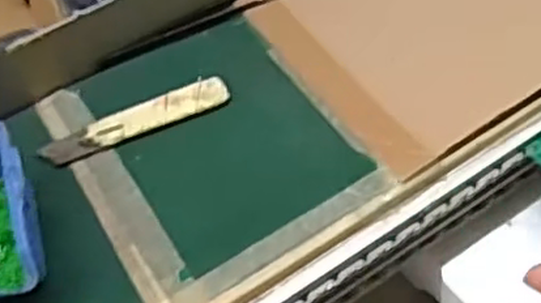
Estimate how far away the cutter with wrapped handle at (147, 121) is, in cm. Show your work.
Edge pixels: (42, 159), (227, 87)
Actual size ≈ 11.7 cm
Size in pixels = √((227 - 42)² + (159 - 87)²) = 199 px
Focal length ≈ 770 px
Distance = focal length × actual size / size in pixels = 770 × 11.7 / 199 = 45.3 cm
